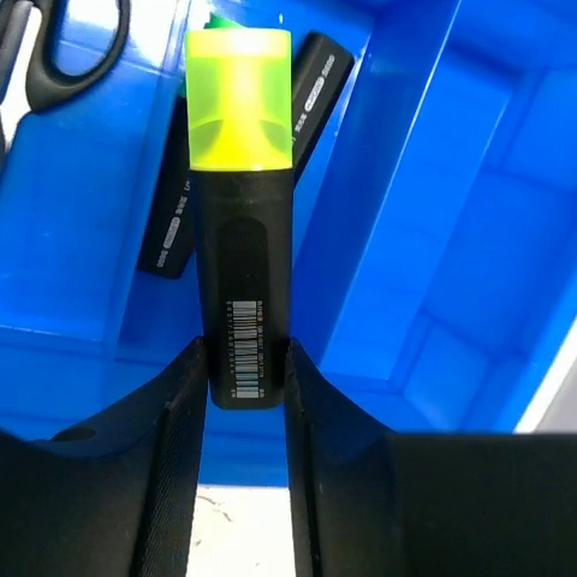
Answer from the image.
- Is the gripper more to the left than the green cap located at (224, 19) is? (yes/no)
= No.
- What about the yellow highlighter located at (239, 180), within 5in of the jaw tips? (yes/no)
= Yes.
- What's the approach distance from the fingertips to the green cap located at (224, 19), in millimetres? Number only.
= 109
